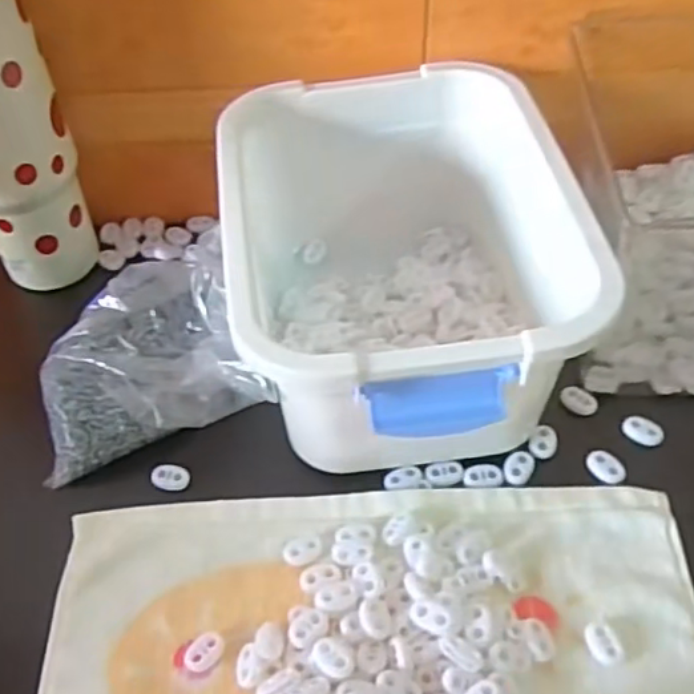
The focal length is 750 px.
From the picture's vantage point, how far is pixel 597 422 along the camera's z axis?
46.5 cm

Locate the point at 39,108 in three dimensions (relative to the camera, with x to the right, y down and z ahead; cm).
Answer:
(-19.5, -14.8, 48.4)

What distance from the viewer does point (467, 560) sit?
392mm

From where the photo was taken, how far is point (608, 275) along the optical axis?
0.376 m

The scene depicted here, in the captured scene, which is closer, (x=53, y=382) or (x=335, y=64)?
(x=53, y=382)

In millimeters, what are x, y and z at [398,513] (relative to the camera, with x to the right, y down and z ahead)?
(28, 94, 412)

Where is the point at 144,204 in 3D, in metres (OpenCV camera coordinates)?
(-0.165, -0.113, 0.617)

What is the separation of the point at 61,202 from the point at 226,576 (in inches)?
11.79

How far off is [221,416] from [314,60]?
0.254 m

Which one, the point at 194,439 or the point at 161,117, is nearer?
the point at 194,439

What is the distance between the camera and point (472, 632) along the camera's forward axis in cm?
36.0

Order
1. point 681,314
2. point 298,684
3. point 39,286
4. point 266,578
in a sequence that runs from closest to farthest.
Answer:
point 298,684 < point 266,578 < point 681,314 < point 39,286

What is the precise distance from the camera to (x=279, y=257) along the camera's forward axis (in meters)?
0.570

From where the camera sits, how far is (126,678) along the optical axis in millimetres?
355

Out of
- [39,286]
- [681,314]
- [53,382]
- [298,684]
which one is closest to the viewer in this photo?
[298,684]

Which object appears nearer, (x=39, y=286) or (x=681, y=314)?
(x=681, y=314)

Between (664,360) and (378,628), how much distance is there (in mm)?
256

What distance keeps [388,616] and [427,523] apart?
0.060 m

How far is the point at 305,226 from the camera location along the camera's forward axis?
22.54 inches

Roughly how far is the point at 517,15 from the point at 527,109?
72mm

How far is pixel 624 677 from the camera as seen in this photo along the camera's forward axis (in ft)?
1.152

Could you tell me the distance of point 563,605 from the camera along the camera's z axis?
15.01 inches

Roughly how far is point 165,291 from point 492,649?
0.293 metres
